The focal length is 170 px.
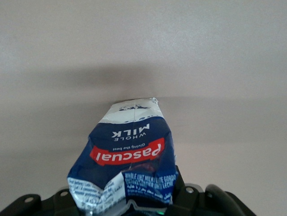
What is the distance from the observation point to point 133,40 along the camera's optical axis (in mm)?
257

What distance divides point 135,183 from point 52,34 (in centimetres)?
25.3

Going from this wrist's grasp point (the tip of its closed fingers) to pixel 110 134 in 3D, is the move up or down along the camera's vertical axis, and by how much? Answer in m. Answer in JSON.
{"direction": "up", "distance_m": 0.037}

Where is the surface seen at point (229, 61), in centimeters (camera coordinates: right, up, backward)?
(13.1, 7.3, -26.7)

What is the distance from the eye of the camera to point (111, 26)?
251 mm

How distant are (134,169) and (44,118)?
248mm

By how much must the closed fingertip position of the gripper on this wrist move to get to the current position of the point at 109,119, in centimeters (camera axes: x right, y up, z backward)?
(-2.8, 4.8, -2.8)

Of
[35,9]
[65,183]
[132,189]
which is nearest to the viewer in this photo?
[132,189]

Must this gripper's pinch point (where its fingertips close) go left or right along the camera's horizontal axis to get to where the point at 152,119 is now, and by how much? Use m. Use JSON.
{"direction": "right", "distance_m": 0.019}

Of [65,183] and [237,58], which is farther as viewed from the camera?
[65,183]

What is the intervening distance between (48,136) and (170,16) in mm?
276

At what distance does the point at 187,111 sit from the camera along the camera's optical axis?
289 mm

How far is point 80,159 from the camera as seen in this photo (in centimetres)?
11.7

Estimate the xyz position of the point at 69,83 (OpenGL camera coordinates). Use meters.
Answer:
(-0.118, 0.039, -0.273)

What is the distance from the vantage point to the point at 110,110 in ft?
0.770

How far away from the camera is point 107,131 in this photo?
16.0 cm

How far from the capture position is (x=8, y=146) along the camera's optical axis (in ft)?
0.989

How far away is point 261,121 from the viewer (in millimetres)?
296

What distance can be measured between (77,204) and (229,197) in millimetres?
85

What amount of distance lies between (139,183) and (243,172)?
1.006 ft

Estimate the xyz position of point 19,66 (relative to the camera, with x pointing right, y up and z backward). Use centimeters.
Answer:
(-19.3, 6.4, -26.4)

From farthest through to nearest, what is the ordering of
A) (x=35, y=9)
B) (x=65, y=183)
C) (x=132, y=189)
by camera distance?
(x=65, y=183)
(x=35, y=9)
(x=132, y=189)

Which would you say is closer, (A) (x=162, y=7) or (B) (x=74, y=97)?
(A) (x=162, y=7)

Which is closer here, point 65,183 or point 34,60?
point 34,60

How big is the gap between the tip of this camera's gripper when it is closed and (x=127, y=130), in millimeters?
41

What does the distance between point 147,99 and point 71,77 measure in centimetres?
12.3

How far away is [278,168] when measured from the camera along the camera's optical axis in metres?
0.324
